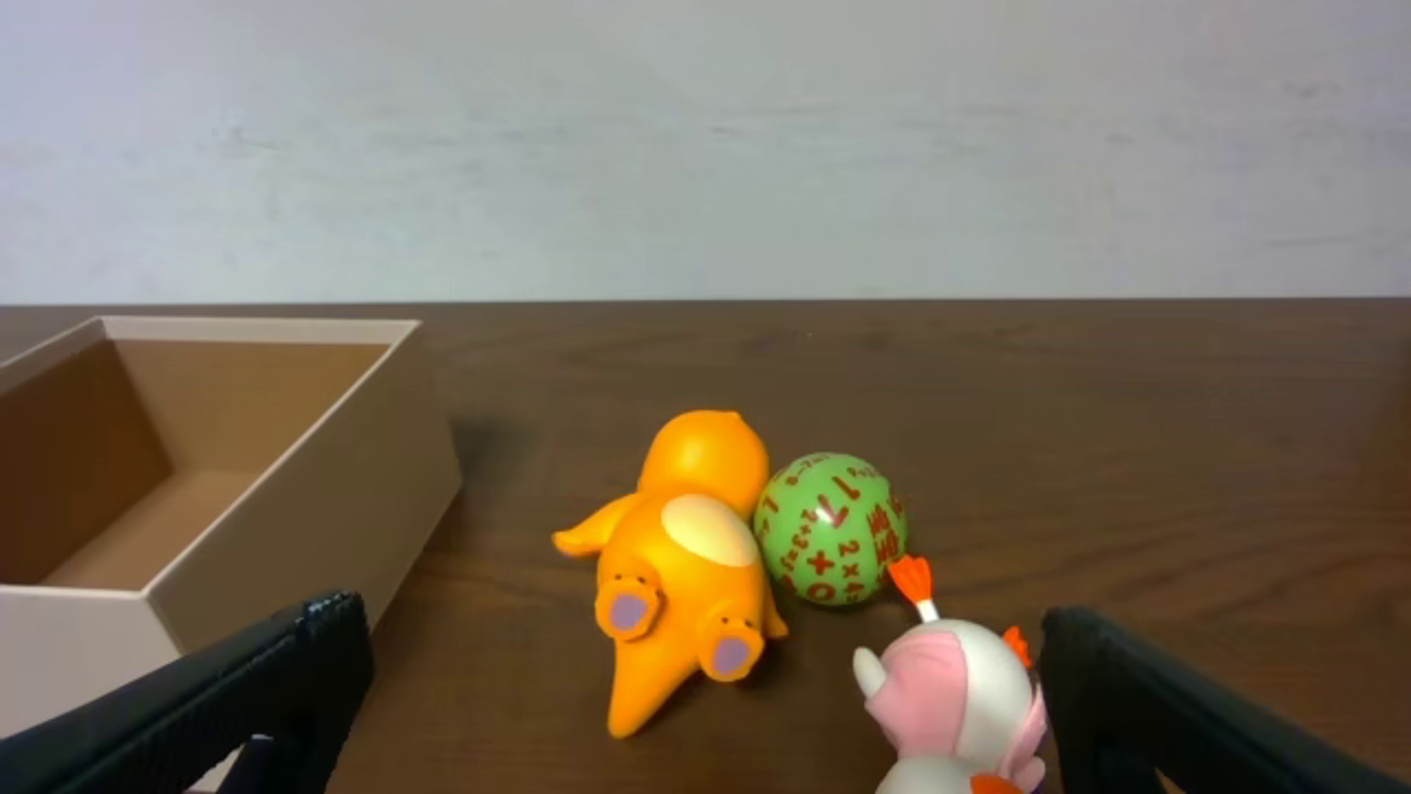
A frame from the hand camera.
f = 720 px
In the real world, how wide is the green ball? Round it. 2 inches
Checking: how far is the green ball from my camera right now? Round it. 11 inches
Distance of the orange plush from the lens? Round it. 10 inches
